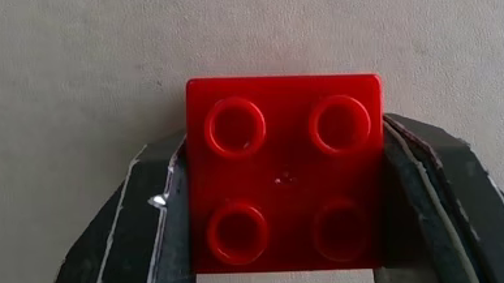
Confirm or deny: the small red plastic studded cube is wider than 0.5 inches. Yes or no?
yes
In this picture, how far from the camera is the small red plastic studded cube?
roughly 3.2 inches
